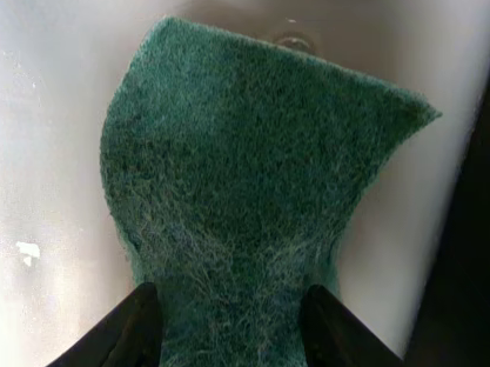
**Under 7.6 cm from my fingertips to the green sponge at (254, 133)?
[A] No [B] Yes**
B

